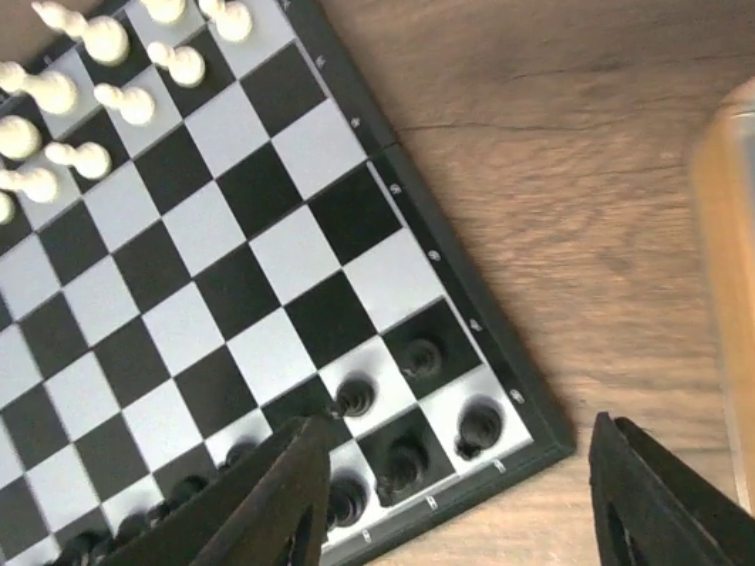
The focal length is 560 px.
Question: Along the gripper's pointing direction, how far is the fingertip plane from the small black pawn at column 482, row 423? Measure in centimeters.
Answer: 9.4

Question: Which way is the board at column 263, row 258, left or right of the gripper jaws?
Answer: left

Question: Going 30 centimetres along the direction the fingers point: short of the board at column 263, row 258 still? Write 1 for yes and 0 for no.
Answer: 0

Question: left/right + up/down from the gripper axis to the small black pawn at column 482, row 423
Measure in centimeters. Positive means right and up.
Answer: (+1.0, -7.9)

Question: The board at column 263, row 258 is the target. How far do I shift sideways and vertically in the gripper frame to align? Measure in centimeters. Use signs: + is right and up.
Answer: (-8.3, -3.2)

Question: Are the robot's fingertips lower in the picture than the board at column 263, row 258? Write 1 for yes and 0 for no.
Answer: 1

